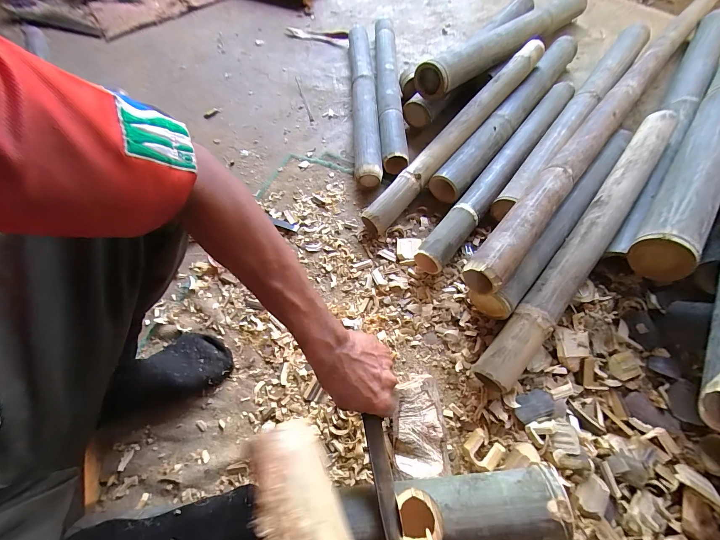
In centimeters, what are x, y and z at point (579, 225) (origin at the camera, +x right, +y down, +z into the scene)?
(38.8, -7.8, 55.2)

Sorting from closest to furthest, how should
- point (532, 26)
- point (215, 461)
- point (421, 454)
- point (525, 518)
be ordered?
point (525, 518)
point (421, 454)
point (215, 461)
point (532, 26)

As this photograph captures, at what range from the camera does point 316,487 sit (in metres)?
0.276

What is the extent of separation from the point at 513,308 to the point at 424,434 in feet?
0.781

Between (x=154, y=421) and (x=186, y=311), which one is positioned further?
(x=186, y=311)

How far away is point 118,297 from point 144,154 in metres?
0.216

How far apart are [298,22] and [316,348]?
46.60 inches

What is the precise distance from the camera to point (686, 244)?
433mm

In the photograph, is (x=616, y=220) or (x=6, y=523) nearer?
(x=6, y=523)

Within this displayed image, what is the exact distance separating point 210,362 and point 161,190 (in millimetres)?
368

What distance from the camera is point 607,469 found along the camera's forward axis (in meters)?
0.435

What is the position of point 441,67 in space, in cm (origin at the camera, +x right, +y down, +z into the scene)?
(17.4, -43.2, 66.6)

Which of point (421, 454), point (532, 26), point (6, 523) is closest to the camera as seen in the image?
point (6, 523)

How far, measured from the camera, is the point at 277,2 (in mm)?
1181

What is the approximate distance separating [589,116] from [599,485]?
0.683m

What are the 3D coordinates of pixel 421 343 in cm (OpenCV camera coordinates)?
(11.0, 13.0, 55.4)

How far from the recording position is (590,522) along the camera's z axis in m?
0.413

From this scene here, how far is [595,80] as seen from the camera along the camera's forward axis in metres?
0.750

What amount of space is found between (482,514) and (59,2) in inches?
78.54

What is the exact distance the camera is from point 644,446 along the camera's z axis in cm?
45.4

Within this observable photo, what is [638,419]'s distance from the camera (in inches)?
18.77

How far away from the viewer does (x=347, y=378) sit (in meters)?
0.365

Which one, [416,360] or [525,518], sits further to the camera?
[416,360]
